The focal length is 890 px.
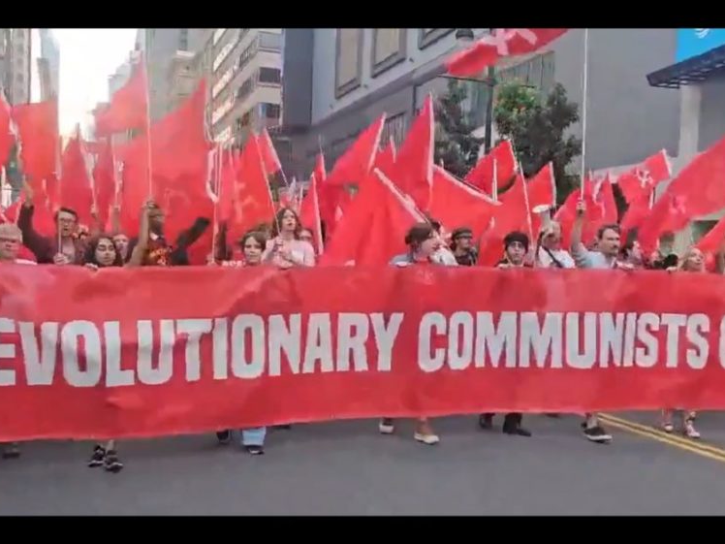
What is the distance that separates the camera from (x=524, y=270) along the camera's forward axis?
6767 millimetres

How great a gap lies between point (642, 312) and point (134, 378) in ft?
12.7

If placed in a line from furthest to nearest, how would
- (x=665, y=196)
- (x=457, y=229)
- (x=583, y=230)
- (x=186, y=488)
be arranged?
(x=583, y=230)
(x=665, y=196)
(x=457, y=229)
(x=186, y=488)

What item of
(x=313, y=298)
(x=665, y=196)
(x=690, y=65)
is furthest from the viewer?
(x=690, y=65)

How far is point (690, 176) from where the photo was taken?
8.78 m

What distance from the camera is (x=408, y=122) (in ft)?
152

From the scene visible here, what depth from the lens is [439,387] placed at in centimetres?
657

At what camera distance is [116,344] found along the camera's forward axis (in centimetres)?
580

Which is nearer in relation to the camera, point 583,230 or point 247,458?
point 247,458

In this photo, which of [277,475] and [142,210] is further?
[142,210]

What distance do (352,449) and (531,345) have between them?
61.9 inches

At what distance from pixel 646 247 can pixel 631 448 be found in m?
3.69

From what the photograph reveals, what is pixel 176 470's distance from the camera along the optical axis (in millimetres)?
5744

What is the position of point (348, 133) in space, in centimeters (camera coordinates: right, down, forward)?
(-96, -963, 6224)

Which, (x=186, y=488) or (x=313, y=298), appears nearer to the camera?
(x=186, y=488)

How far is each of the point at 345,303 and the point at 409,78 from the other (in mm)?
41263

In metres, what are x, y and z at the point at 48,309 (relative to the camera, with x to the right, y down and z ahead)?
(-1.94, 0.23, 5.65)

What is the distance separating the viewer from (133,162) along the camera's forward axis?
9464 mm

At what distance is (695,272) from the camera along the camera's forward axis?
722cm

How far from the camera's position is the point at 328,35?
7295 cm

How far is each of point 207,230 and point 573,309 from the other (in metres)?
3.84

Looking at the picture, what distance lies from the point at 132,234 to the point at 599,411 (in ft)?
19.9

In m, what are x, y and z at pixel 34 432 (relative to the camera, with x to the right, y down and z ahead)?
(-2.01, 0.98, 5.61)
